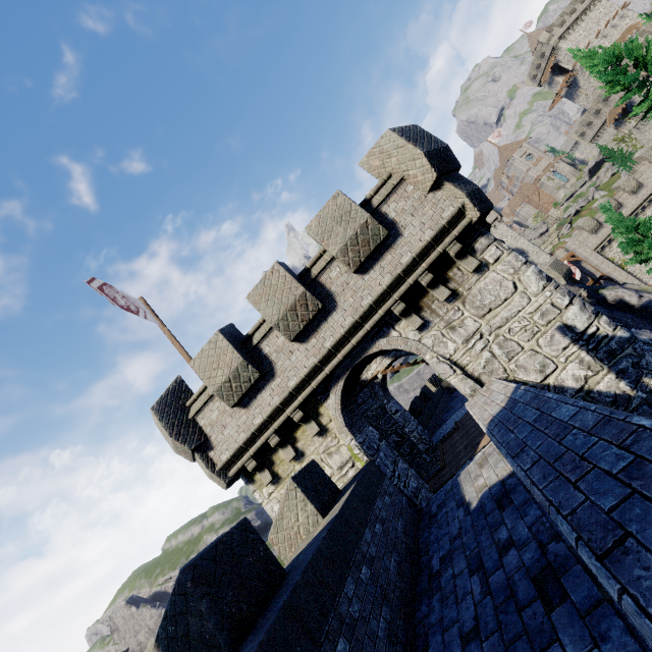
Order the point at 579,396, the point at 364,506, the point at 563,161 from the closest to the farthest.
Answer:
the point at 364,506, the point at 579,396, the point at 563,161

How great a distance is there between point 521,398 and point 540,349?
3.58m

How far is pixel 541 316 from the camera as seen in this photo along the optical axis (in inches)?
305

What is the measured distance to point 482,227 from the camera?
9.06 metres

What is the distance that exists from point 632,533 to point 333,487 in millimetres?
6325

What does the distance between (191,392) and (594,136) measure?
8551cm

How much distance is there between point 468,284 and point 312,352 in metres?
4.41

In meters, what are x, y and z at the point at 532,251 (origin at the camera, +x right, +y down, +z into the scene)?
(29.54, -10.72, 46.69)

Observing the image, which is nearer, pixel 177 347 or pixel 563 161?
pixel 177 347

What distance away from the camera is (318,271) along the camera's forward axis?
8.96m

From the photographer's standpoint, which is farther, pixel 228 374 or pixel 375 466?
pixel 228 374

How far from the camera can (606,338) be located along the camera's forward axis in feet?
24.0

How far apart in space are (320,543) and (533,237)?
88.5 meters

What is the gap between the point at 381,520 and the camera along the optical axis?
631 cm

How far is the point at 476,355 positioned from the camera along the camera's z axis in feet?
26.5

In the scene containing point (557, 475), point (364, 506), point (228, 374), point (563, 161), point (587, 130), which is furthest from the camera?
point (563, 161)

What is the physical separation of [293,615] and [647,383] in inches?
323

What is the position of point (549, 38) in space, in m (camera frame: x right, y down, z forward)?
(40.98, -52.75, 59.75)

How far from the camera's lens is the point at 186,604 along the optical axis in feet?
11.6

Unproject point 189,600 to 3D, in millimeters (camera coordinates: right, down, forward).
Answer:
(-1467, 2962, 3518)

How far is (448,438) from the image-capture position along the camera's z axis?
1399 cm

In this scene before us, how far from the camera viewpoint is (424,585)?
520cm

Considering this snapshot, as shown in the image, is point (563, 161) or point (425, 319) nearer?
point (425, 319)
